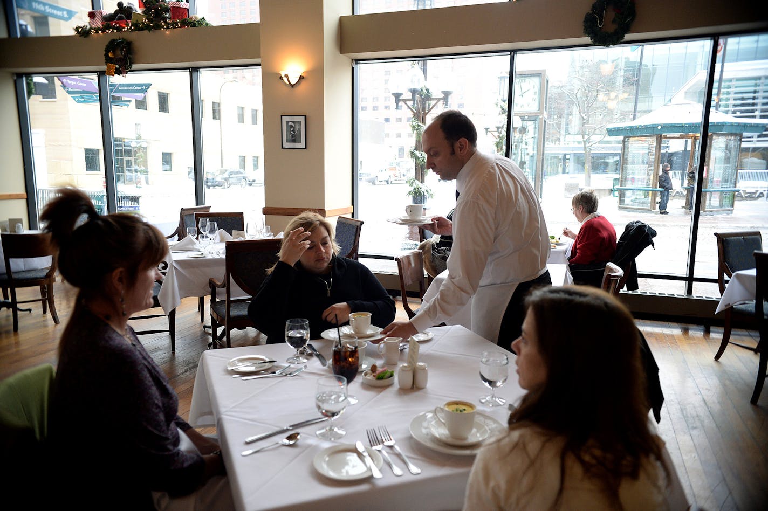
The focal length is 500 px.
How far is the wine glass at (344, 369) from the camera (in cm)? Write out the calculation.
Edge pixels: (348, 339), (348, 404)
Actual size across the view ≈ 19.5 cm
Size in pixels = 404 - 339 = 65 px
Distance from the camera = focal length × actual size / size in pixels = 500 × 19.5 / 65 = 150.0 cm
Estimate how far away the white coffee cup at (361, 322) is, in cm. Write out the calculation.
Edge pixels: (360, 312), (360, 336)
Actual size across the view ≈ 9.3 cm
Size in pixels = 336 - 312 = 24 px
Distance from the camera = focal length × actual size / size in pixels = 500 × 9.3 / 24 = 193.8 cm
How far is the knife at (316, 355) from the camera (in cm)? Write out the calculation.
Edge pixels: (307, 344), (327, 366)
Actual size across the view ≈ 10.6 cm
Size in pixels = √((327 - 307)² + (366 - 344)²) = 30 px
Distance from the camera = focal length × actual size / size in pixels = 500 × 10.6 / 30 = 176.7 cm
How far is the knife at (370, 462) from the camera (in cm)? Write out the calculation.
Edge pixels: (356, 442), (378, 478)
Actual size across the view ≈ 9.7 cm
Size in pixels = √((378 - 356)² + (478 - 442)²) = 42 px
Distance from the camera = focal length × actual size / size in pixels = 500 × 9.7 / 42 = 115.5 cm
